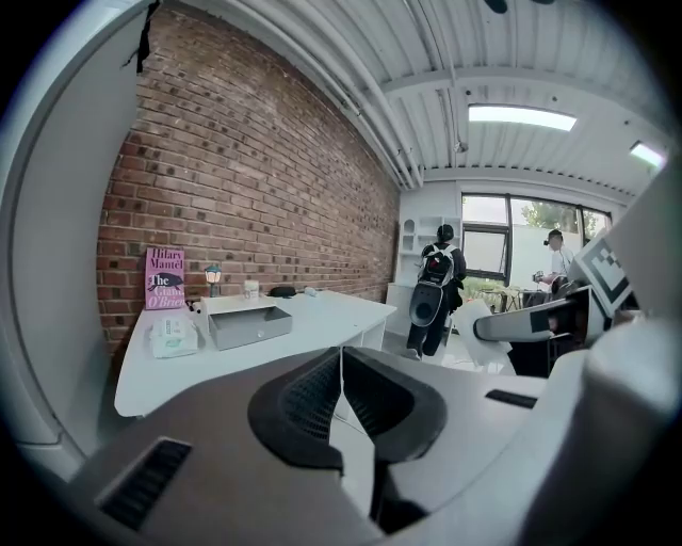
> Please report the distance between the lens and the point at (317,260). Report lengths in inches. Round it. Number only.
50
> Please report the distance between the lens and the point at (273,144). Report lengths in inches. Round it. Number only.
32
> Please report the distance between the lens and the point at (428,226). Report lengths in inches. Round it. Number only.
98
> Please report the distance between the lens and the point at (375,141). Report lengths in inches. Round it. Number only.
63
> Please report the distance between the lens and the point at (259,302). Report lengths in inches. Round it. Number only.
22
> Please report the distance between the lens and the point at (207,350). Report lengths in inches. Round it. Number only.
12
